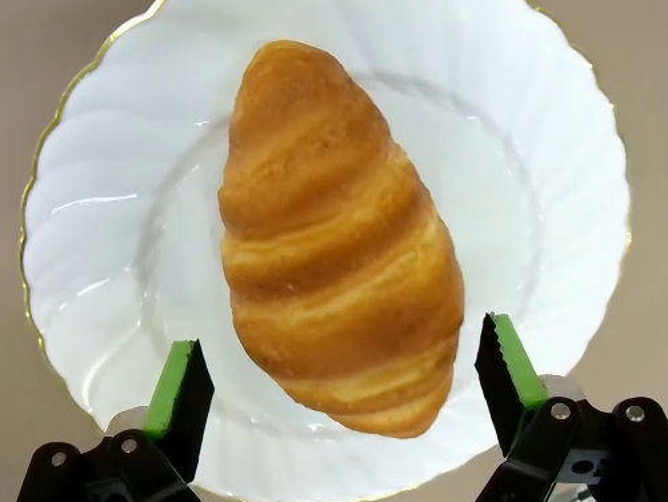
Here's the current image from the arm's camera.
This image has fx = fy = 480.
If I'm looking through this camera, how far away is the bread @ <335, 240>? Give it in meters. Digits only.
0.118
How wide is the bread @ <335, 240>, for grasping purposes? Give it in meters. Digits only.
0.062
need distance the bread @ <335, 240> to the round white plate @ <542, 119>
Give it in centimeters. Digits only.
8.7
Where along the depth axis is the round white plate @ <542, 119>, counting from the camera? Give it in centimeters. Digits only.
14.7
